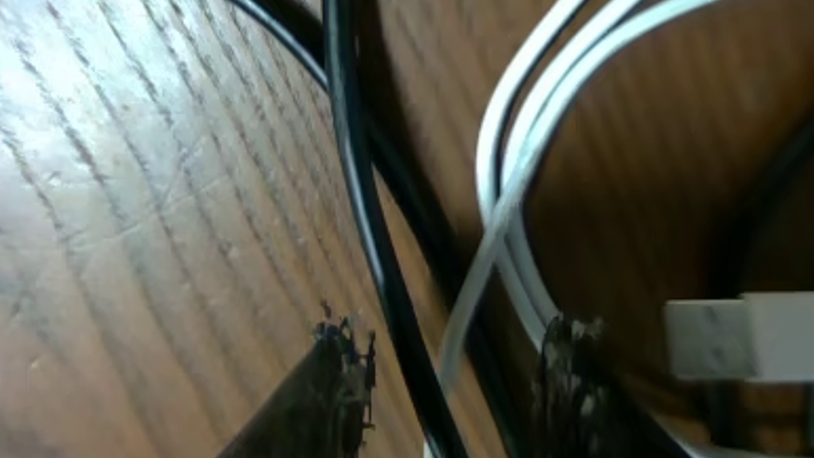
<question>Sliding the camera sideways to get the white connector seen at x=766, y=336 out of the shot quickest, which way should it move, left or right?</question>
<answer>Left.</answer>
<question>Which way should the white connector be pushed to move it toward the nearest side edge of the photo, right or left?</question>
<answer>Right.</answer>
